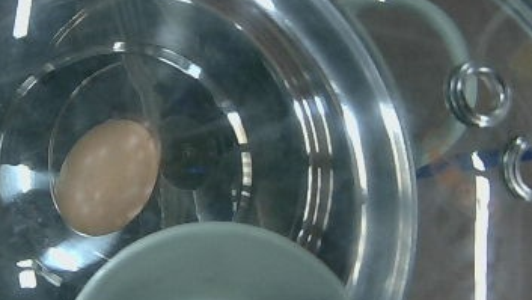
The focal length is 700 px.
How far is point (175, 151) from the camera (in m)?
0.301
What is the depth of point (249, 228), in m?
0.162
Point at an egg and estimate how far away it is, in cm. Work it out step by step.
Pixel: (106, 177)
Opposite edges: (66, 157), (150, 195)
Size in pixels = √((150 - 66)² + (195 - 157)²) = 92 px
Actual size ≈ 4.3 cm
Distance from the camera = focal length × actual size / size in pixels = 700 × 4.3 / 92 = 32.7 cm
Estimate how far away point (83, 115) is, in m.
0.298
